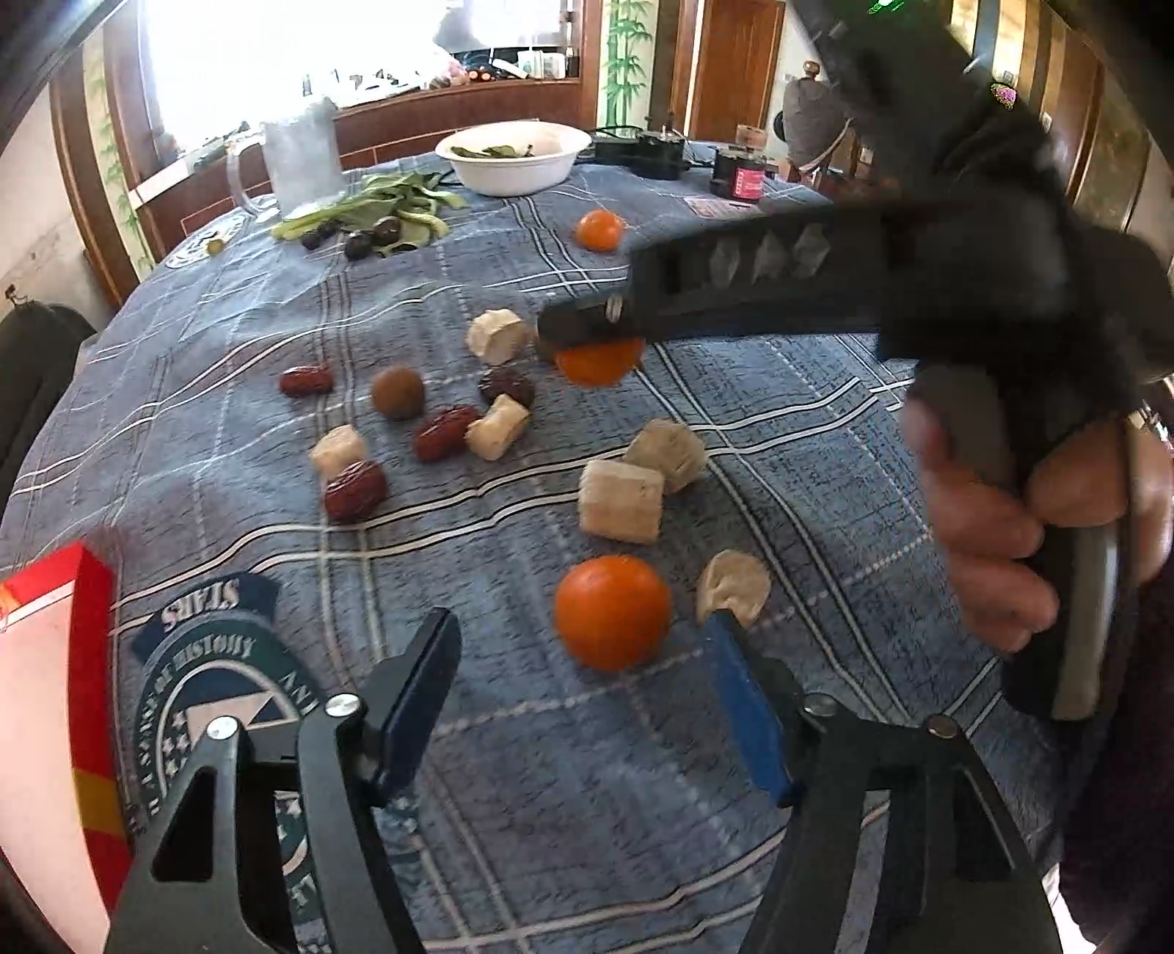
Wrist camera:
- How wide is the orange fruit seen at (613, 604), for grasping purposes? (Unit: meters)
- It's about 0.034 meters across.
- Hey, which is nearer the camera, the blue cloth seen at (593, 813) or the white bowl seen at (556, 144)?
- The blue cloth is nearer.
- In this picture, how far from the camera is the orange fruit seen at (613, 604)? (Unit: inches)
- The camera is 4.7 inches from the orange fruit seen at (613, 604).
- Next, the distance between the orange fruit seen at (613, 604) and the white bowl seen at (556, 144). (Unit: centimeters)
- ~46.6 centimeters
